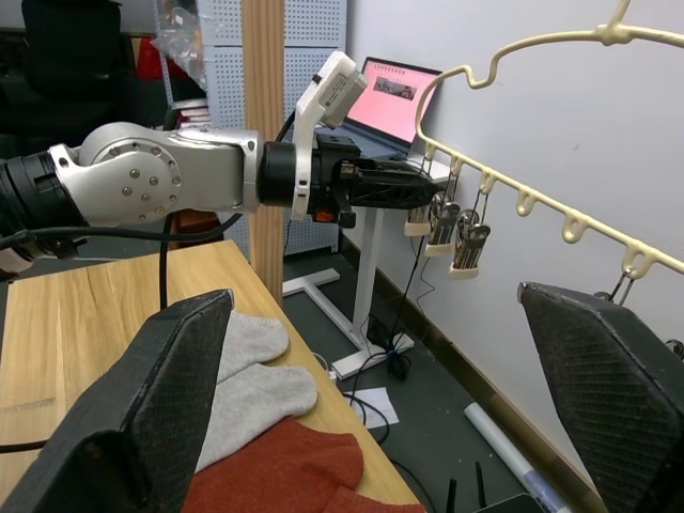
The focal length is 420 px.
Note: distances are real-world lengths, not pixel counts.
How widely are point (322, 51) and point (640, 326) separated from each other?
1476 millimetres

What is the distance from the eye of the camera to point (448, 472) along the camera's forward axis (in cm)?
100.0

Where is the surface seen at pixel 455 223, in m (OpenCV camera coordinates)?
(0.076, -0.019, 0.285)

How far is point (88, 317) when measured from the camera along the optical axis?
47.4cm

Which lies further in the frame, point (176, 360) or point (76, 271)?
point (76, 271)

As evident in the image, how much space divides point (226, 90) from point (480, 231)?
124.6 centimetres

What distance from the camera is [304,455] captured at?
0.342m

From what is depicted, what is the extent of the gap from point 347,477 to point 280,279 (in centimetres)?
33.2

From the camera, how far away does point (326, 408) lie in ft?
1.287

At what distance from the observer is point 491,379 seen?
3.676ft

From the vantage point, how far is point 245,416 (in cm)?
37.0

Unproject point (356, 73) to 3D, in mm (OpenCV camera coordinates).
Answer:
(8, -114, 267)

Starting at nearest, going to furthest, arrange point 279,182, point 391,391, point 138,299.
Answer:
point 279,182
point 138,299
point 391,391

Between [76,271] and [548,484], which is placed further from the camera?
[548,484]

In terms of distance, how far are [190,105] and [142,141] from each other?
4.543 feet

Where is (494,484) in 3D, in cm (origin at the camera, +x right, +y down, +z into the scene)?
(35.5, 54.9, 98.1)

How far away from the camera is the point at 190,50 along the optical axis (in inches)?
55.93

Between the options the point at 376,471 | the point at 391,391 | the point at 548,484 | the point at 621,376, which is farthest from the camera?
the point at 391,391

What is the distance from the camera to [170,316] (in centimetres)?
8.1

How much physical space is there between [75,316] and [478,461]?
3.137 ft

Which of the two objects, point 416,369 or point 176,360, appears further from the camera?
point 416,369

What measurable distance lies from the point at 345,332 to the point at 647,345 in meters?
1.346

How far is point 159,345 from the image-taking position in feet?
0.236
